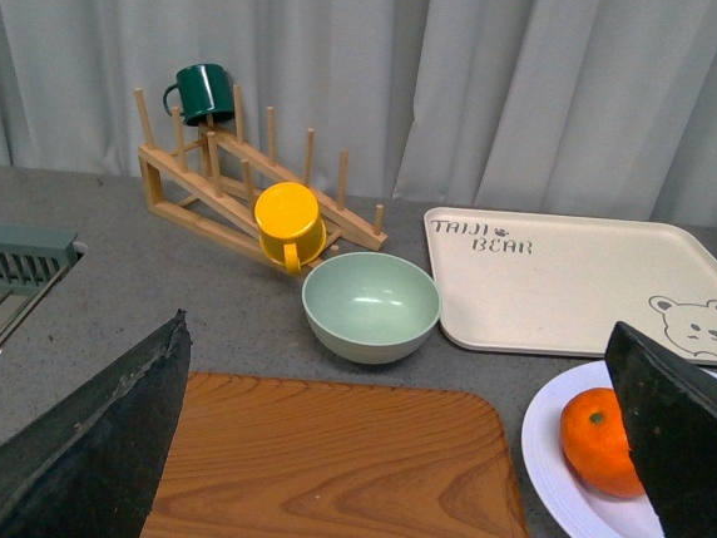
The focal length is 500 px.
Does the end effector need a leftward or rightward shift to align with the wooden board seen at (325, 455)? The wooden board seen at (325, 455)? left.
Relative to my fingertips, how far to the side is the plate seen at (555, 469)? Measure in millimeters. 149 mm right, roughly.
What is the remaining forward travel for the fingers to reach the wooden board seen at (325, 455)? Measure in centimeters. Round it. 18 cm along the approach axis.
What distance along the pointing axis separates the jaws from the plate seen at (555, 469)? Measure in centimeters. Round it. About 16 cm.
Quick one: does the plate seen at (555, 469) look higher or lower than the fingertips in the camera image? In the camera image, the plate seen at (555, 469) appears lower than the fingertips.
